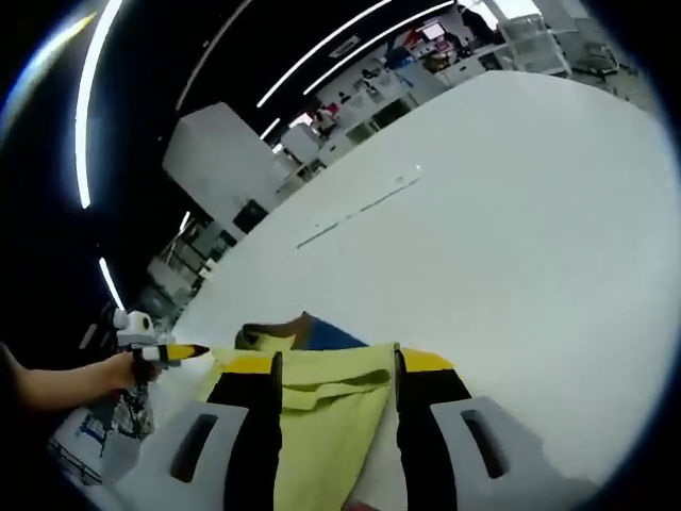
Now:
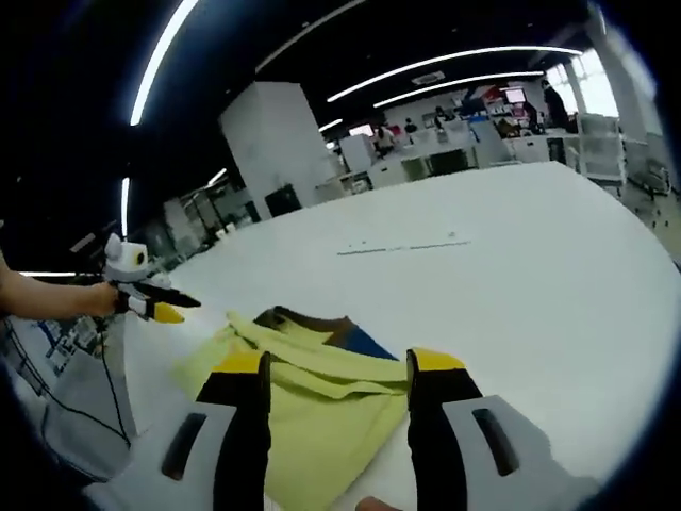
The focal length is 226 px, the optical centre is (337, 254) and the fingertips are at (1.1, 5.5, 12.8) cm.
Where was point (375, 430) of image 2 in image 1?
[351, 435]
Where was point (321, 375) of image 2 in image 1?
[291, 386]
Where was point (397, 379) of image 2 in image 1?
[368, 371]
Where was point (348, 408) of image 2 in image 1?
[320, 417]
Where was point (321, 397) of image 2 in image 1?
[293, 411]
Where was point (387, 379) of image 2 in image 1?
[357, 374]
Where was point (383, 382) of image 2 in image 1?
[351, 380]
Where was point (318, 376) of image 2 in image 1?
[289, 387]
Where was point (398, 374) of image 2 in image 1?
[369, 365]
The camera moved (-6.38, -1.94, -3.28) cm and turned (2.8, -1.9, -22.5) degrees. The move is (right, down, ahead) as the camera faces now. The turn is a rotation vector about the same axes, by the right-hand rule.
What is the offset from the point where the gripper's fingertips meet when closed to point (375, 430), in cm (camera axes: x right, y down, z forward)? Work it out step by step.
In image 1: (351, 435)
Lens distortion: too large to triangulate
Depth ≈ 13.8 cm
Right of the camera ≈ 3.0 cm
Down from the camera ≈ 14.1 cm
From the fingertips = (right, down, depth) - fingertips = (3.0, 14.1, 13.8) - (1.1, 5.5, 12.8) = (1.9, 8.6, 1.0) cm
Between the fingers? no
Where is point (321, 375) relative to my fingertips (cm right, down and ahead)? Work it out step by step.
In image 1: (291, 386)
Lens distortion: too large to triangulate
Depth ≈ 20.7 cm
Right of the camera ≈ -1.6 cm
Down from the camera ≈ 12.3 cm
From the fingertips = (right, down, depth) - fingertips = (-1.6, 12.3, 20.7) - (1.1, 5.5, 12.8) = (-2.7, 6.8, 7.9) cm
Between the fingers? no
